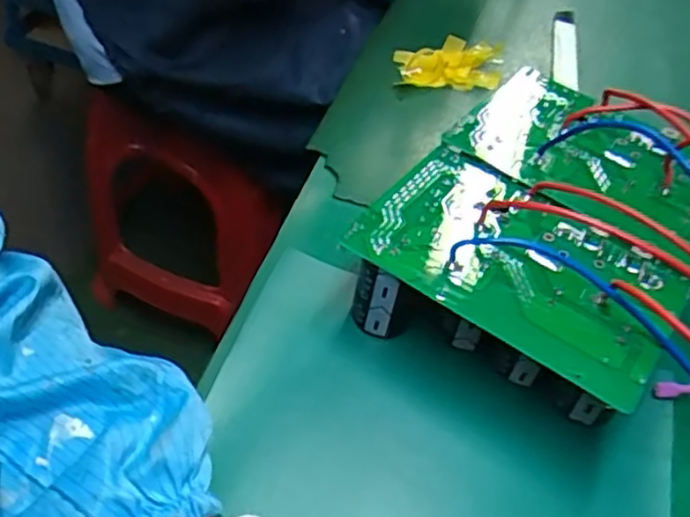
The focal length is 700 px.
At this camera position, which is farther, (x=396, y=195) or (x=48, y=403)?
(x=396, y=195)

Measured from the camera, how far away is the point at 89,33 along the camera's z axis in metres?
0.81

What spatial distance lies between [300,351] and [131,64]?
533mm

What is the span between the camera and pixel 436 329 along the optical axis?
0.39 meters

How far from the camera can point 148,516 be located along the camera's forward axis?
261 millimetres

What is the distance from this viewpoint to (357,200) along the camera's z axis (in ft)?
1.50

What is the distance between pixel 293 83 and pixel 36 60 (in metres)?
1.08

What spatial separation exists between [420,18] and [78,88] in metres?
1.12

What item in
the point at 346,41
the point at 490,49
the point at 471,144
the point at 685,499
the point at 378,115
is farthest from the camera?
the point at 346,41

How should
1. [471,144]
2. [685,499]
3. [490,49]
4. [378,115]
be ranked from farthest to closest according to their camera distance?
[490,49]
[378,115]
[471,144]
[685,499]

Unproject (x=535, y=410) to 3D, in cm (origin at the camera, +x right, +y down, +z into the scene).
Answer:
(9.9, 8.0, 36.9)

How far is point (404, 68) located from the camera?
0.57 metres

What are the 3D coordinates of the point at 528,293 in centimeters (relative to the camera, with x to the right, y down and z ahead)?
(9.1, 1.7, 35.0)

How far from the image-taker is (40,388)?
28.5 cm

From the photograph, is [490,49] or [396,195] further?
[490,49]

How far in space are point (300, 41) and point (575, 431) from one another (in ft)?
1.86

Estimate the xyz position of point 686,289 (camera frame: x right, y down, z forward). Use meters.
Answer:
(0.177, 0.016, 0.368)

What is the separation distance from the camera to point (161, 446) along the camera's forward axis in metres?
0.28

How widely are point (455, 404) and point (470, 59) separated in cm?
31.2

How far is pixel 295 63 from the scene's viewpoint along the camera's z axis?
797 mm

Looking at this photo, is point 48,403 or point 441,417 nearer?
point 48,403

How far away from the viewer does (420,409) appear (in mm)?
369

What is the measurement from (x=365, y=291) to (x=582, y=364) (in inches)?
4.48
